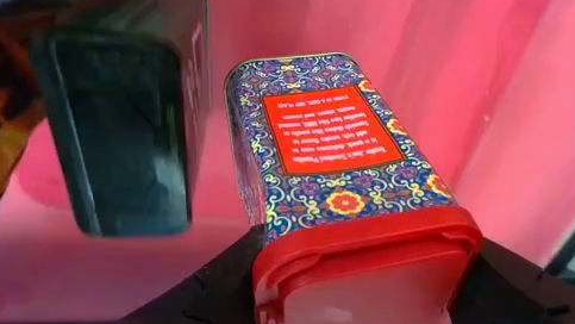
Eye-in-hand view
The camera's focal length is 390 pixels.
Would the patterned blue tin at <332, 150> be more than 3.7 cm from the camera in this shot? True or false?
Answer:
true
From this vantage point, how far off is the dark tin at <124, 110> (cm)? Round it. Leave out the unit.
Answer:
9
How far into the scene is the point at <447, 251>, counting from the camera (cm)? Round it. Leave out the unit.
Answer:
7
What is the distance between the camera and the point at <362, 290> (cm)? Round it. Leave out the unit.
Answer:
7
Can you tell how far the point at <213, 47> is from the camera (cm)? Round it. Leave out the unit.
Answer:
17
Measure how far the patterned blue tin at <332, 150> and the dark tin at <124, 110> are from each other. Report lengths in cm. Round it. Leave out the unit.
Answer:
5
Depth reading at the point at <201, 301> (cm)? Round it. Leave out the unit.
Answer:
6
